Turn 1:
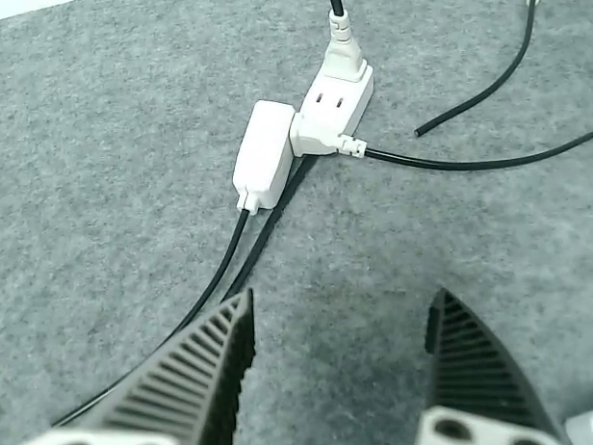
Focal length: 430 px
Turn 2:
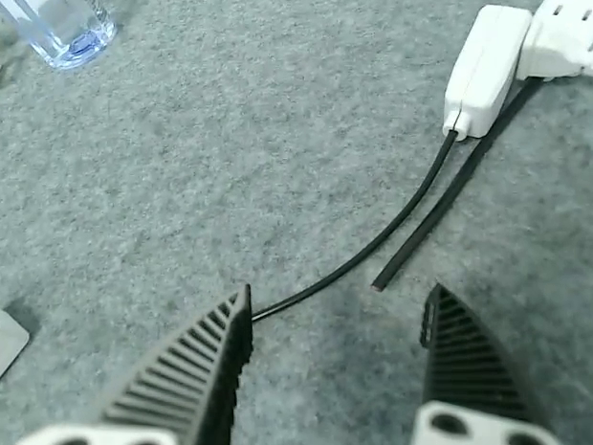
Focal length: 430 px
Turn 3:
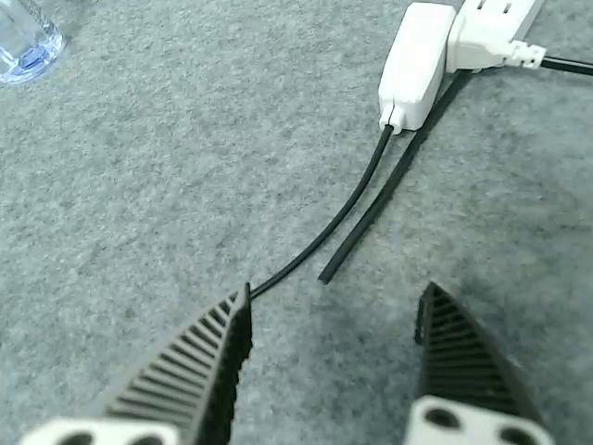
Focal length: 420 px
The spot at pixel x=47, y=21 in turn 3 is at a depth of 0.315 metres.
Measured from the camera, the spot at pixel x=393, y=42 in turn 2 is 0.247 metres away.
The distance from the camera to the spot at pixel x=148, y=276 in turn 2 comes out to 0.210 metres.
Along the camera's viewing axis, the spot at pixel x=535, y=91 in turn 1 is 0.249 metres out.
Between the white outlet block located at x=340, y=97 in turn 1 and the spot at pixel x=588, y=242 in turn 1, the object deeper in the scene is the white outlet block located at x=340, y=97 in turn 1.
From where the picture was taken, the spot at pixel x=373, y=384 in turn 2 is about 0.156 metres away.
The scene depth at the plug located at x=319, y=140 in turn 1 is 0.220 metres.
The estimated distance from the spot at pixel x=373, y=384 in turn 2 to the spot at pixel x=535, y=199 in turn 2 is 0.098 metres.
